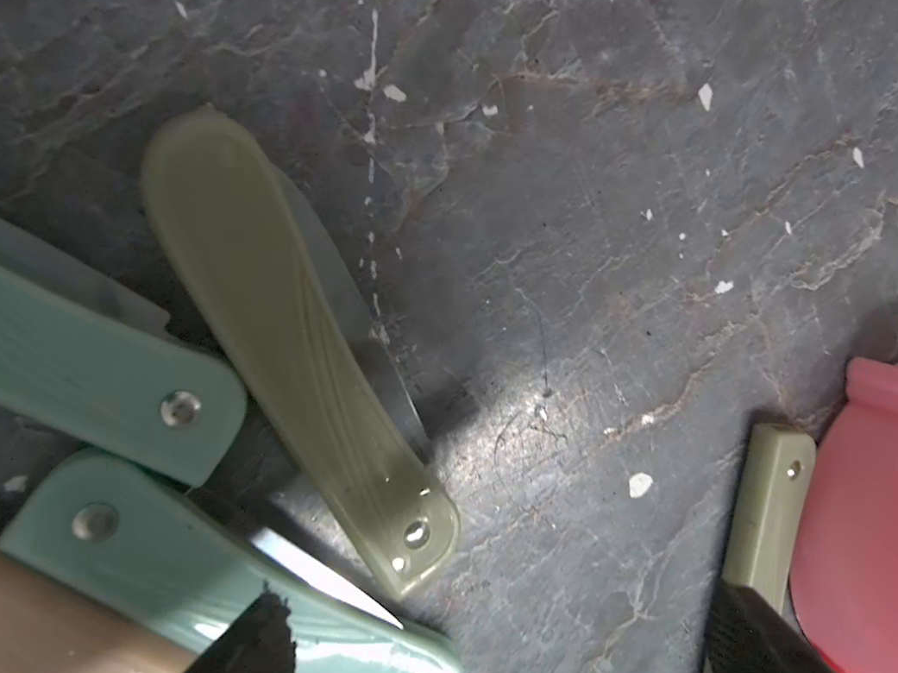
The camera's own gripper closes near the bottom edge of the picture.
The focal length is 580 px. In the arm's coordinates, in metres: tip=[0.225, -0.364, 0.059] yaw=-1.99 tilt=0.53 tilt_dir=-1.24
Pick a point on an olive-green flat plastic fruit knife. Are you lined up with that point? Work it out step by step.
Olive-green flat plastic fruit knife: pixel (296, 346)
Where the gripper would land: (441, 531)
Gap right in the picture ≈ -0.028 m
Gap up in the picture ≈ 0.041 m
Picture right, in the arm's axes = (cos(yaw), sin(yaw)) = (cos(-1.99), sin(-1.99)) = (-0.407, -0.913)
Picture up, in the arm's axes = (-sin(yaw), cos(yaw)) = (0.913, -0.407)
Move = gap right × picture right + gap up × picture up = -0.028 × (-0.407, -0.913) + 0.041 × (0.913, -0.407) = (0.049, 0.009) m
Target = tip + move = (0.225, -0.364) + (0.049, 0.009) = (0.274, -0.355) m
Distance to move = √(0.049² + 0.009²) = 0.050 m
Lined up (within 0.02 m)? 0.050 ≥ 0.02, so no
